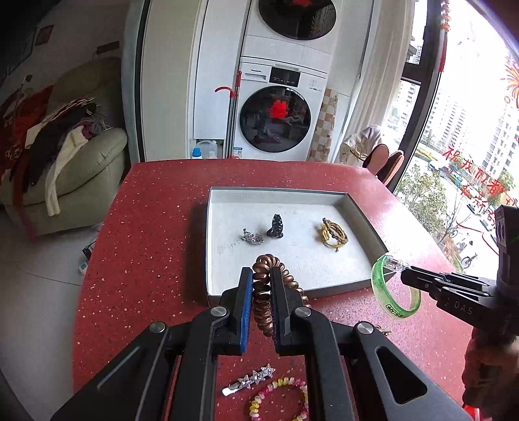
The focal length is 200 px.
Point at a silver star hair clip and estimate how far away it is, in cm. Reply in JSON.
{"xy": [255, 379], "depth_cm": 16.1}
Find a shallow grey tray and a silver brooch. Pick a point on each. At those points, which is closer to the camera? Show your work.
Shallow grey tray: at (367, 223), depth ~ 35.3 cm
Silver brooch: at (252, 238), depth ~ 30.9 cm
Compare the depths: 30.9 < 35.3
Closer: silver brooch
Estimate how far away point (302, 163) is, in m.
0.57
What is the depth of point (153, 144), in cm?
94.3
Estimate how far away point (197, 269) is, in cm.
26.4
